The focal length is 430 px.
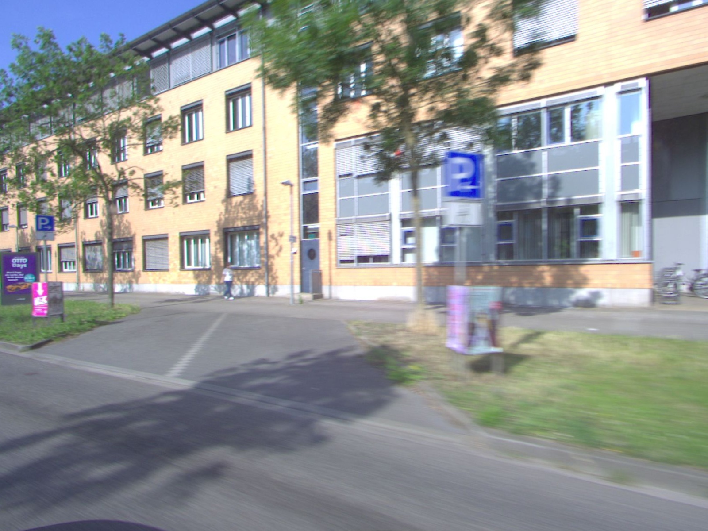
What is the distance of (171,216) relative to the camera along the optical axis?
25631mm

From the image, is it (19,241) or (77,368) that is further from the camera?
(19,241)

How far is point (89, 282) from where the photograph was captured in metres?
31.4

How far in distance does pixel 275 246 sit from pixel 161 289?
377 inches

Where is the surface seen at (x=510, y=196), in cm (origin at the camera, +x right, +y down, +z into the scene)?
(529, -225, 1443)

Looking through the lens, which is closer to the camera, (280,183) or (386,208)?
(386,208)

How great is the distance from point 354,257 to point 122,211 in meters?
19.0

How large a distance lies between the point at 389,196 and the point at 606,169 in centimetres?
771

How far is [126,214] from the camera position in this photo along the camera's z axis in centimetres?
2841

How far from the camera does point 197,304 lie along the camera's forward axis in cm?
1839

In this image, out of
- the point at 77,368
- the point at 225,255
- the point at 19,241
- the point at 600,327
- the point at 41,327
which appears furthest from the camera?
the point at 19,241

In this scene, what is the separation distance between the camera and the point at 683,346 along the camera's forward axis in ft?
23.5

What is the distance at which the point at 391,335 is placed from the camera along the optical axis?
896 centimetres

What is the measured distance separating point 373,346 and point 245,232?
52.0ft

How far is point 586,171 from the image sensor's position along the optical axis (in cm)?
1307

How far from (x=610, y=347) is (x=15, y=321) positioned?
15505 millimetres

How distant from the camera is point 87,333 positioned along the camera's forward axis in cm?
1156

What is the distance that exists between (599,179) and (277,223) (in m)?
13.5

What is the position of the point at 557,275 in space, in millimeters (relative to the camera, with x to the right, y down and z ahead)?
(6493, 285, 13434)

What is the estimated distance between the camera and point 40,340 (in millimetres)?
10076

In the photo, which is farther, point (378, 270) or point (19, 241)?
point (19, 241)

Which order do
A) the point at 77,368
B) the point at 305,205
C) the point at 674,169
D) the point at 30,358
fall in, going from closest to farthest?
the point at 77,368
the point at 30,358
the point at 674,169
the point at 305,205

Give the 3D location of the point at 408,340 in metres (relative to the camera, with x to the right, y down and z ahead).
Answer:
(1.06, 1.40, 8.39)
